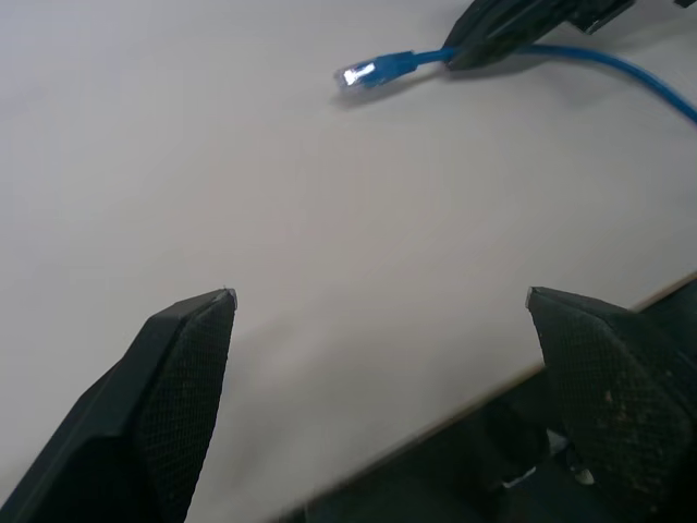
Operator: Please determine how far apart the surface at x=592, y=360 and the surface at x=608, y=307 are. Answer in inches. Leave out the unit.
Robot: 0.5
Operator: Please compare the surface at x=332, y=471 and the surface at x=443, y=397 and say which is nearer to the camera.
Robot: surface at x=332, y=471
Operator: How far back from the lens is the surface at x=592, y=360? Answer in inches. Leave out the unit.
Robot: 3.0
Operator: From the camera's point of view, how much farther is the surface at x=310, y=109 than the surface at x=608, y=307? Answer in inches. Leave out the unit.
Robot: 5.4
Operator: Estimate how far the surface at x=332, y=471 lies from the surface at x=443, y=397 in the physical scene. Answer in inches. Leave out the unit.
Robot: 1.7
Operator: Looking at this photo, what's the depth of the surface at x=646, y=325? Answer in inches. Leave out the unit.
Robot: 2.8
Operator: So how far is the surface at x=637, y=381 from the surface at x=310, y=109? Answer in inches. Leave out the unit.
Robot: 7.5
